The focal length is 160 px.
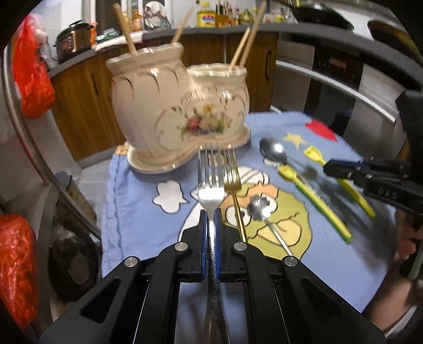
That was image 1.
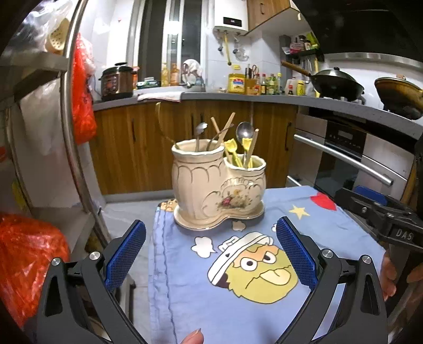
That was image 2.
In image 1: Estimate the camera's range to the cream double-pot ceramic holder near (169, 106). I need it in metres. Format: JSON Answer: {"result_m": 0.143}
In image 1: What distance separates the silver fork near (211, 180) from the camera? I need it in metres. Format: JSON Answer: {"result_m": 0.153}
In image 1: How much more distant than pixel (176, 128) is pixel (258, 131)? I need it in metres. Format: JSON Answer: {"result_m": 0.114}
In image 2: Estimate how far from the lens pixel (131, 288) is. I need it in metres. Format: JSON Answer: {"result_m": 0.577}
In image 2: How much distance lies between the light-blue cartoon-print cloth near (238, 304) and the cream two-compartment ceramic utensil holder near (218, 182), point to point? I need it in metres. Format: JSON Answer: {"result_m": 0.181}
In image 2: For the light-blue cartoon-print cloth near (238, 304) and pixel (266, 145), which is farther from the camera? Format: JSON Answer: {"result": "pixel (266, 145)"}
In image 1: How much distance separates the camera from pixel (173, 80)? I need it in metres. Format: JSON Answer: {"result_m": 0.133}
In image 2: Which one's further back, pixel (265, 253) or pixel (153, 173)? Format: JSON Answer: {"result": "pixel (153, 173)"}
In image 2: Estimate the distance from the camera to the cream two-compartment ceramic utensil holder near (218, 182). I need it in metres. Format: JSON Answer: {"result_m": 0.248}
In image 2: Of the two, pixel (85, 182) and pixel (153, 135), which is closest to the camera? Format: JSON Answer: {"result": "pixel (85, 182)"}
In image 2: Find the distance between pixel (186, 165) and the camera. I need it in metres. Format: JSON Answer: {"result_m": 0.234}
